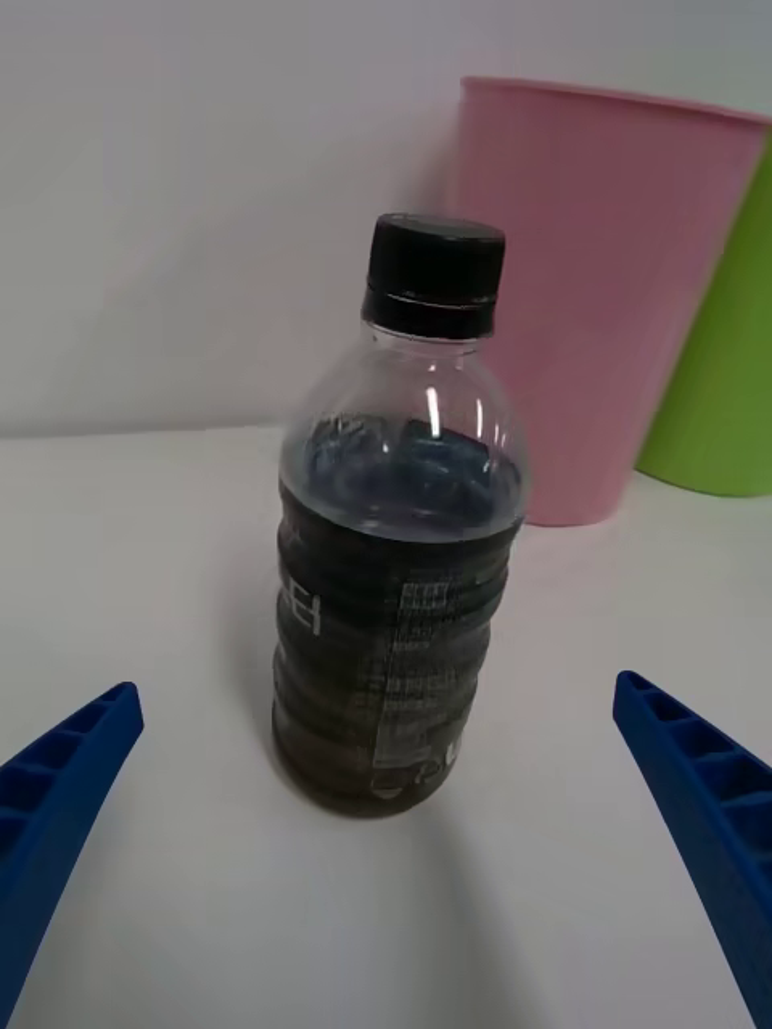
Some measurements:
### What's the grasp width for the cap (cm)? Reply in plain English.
Width-wise, the cap comes in at 3 cm.

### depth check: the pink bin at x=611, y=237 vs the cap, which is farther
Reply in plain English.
Depth comparison of the pink bin at x=611, y=237 and the cap: the farther is the pink bin.

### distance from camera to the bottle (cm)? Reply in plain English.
Seen from the camera, the bottle lies at a depth of 15 cm.

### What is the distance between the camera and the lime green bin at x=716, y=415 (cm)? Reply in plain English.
The distance from the camera to the lime green bin at x=716, y=415 is 42 cm.

